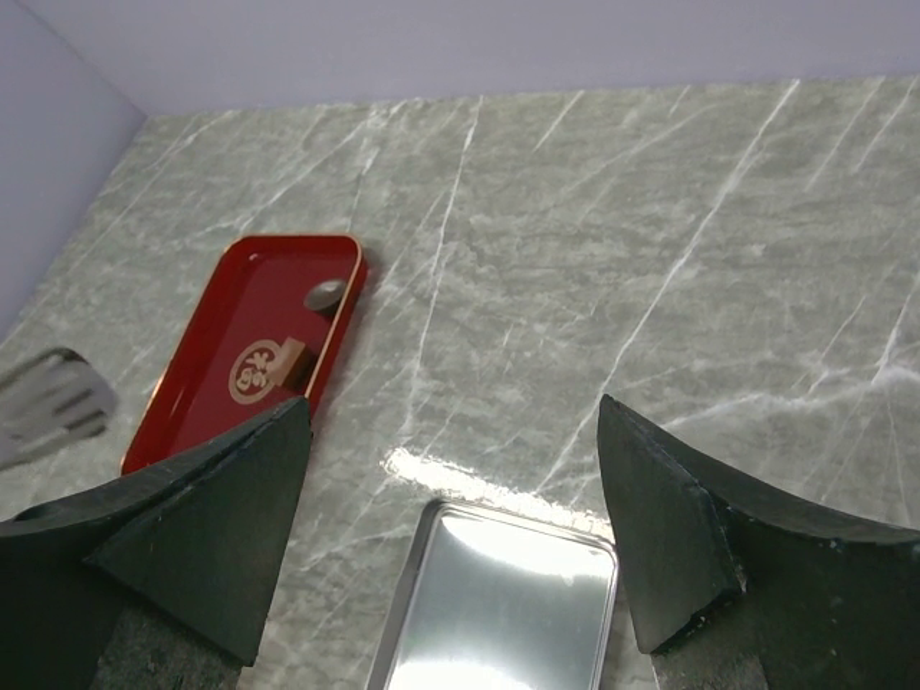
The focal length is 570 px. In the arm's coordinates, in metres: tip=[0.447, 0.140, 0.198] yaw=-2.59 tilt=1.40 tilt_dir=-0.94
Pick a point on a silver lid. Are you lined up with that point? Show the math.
Silver lid: pixel (503, 604)
Spot straight below the gripper: (610, 532)
Error right in the image ~ -0.061 m
Error up in the image ~ -0.033 m
Image right, in the arm's axes = (cos(yaw), sin(yaw)) = (cos(-2.59), sin(-2.59)) = (-0.852, -0.524)
Image up, in the arm's axes = (-sin(yaw), cos(yaw)) = (0.524, -0.852)
Move = error right * image right + error up * image up = -0.061 * (-0.852, -0.524) + (-0.033) * (0.524, -0.852) = (0.035, 0.060) m
Goal = tip + move = (0.447, 0.140) + (0.035, 0.060) = (0.482, 0.200) m
Length of the move = sqrt(0.035**2 + 0.060**2) = 0.069 m
Lined up (within 0.02 m)? 0.069 >= 0.02, so no
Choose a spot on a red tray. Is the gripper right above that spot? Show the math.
Red tray: pixel (214, 381)
Spot straight below the gripper: (610, 532)
Error right in the image ~ -0.316 m
Error up in the image ~ 0.143 m
Image right, in the arm's axes = (cos(yaw), sin(yaw)) = (cos(-2.59), sin(-2.59)) = (-0.852, -0.524)
Image up, in the arm's axes = (-sin(yaw), cos(yaw)) = (0.524, -0.852)
Move = error right * image right + error up * image up = -0.316 * (-0.852, -0.524) + 0.143 * (0.524, -0.852) = (0.344, 0.044) m
Goal = tip + move = (0.447, 0.140) + (0.344, 0.044) = (0.791, 0.184) m
Length of the move = sqrt(0.344**2 + 0.044**2) = 0.347 m
Lined up (within 0.02 m)? 0.347 >= 0.02, so no
